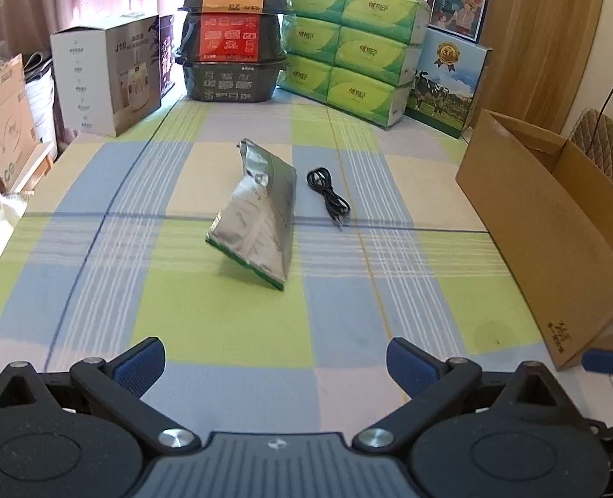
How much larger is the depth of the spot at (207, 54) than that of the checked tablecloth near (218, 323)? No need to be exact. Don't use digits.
nine inches
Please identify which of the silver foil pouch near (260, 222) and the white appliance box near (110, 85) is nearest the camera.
the silver foil pouch
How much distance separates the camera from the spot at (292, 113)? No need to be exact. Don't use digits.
twenty-three inches
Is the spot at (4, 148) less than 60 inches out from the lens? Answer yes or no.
yes
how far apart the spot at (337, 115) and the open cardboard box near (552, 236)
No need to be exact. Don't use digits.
seventeen inches
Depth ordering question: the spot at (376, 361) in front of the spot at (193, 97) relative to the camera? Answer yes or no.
yes
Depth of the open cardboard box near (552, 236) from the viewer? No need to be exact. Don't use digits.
twelve inches
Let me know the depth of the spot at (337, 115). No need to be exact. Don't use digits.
twenty-four inches
